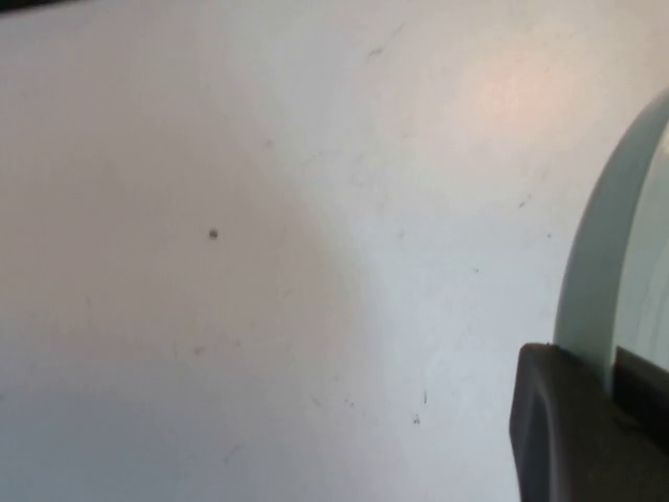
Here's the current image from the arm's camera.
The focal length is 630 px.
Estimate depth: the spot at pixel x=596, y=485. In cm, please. 6.9
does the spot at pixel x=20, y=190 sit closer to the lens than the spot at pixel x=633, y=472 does No.
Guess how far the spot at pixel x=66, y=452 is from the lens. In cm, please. 23.1
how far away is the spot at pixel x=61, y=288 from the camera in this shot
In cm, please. 23.8
